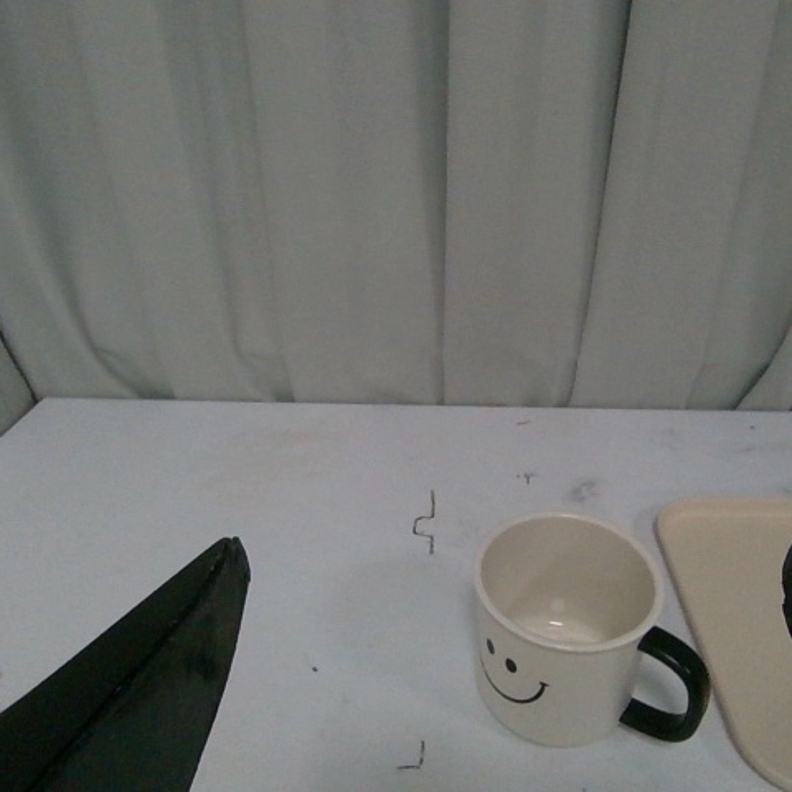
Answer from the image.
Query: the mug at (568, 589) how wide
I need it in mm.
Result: roughly 88 millimetres
